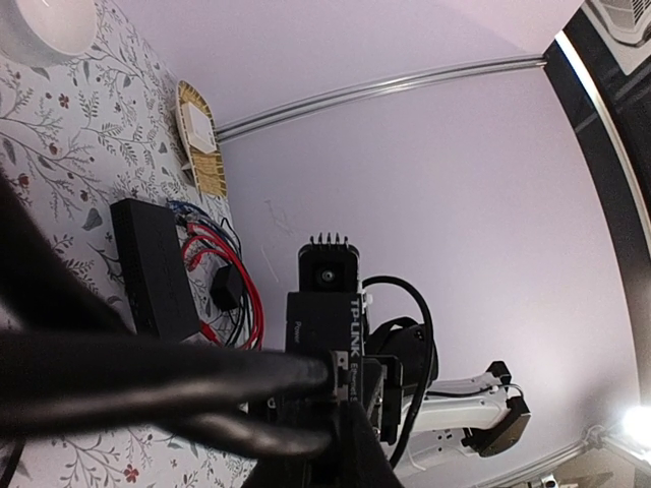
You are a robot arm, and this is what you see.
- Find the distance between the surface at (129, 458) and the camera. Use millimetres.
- Depth: 226 millimetres.
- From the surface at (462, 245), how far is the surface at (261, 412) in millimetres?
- Around 693 millimetres.
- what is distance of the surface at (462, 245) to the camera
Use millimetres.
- Its depth is about 752 millimetres.
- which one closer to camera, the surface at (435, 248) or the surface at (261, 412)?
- The surface at (261, 412).
